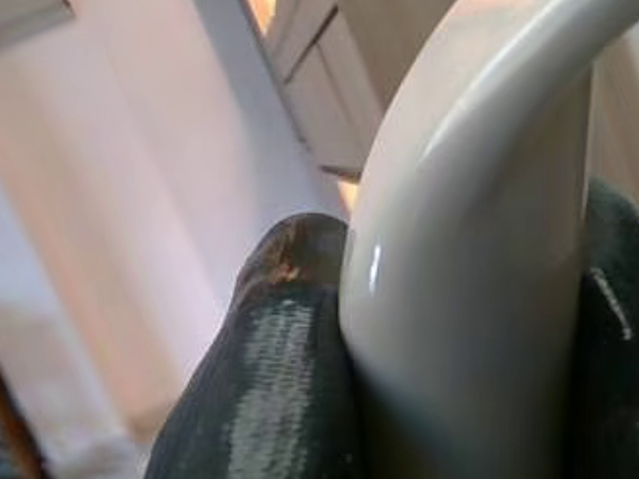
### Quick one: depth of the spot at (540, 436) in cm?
6.7 centimetres

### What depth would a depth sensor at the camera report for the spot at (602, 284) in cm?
6.3 centimetres

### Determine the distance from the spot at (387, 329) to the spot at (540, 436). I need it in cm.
1.7 centimetres

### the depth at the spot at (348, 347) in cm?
6.8 centimetres

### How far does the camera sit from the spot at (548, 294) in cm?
6.1 centimetres

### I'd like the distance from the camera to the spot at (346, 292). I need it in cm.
6.7 centimetres

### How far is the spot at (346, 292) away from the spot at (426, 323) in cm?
0.8 centimetres

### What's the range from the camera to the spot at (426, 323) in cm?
6.2 centimetres

